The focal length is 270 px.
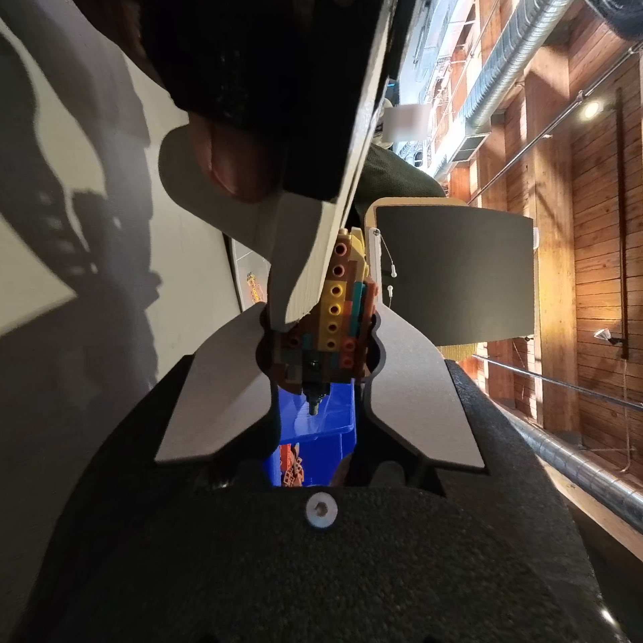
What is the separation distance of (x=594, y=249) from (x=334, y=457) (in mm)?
3811

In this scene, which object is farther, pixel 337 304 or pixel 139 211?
pixel 139 211

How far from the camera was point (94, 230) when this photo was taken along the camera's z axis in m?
0.112

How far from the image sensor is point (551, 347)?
3.117 metres

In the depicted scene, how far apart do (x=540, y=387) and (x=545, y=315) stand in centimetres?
85.7

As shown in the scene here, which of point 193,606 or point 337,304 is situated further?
point 337,304

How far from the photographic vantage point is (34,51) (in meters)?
0.093

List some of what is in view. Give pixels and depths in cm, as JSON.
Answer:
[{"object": "model", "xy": [330, 313], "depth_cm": 11.0}]

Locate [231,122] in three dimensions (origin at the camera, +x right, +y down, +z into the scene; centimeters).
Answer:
(-2.1, -4.6, 6.2)

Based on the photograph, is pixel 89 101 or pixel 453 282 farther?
pixel 453 282

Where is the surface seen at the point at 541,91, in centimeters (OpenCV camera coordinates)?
(247.5, -258.4, 303.2)

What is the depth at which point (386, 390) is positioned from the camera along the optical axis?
0.262ft

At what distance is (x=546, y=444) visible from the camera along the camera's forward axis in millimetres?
2546

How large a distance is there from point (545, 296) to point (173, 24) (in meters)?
4.025

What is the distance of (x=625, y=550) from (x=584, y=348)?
1.837 m

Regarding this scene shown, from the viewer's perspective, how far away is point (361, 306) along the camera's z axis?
11.2 centimetres

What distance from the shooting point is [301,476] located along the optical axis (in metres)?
0.428

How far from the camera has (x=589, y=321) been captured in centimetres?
291.6
